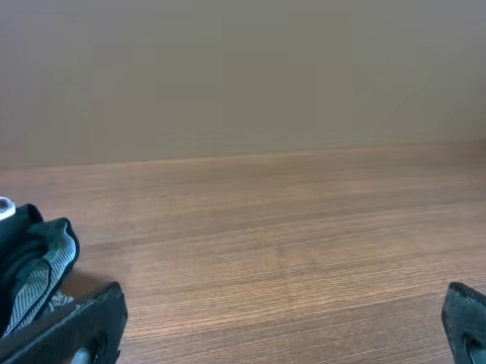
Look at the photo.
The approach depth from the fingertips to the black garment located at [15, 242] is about 137 millimeters.
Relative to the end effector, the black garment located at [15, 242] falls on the left.
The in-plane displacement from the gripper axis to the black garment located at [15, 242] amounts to 213 millimeters left and 82 millimeters down.
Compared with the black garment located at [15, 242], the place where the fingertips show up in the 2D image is lower.
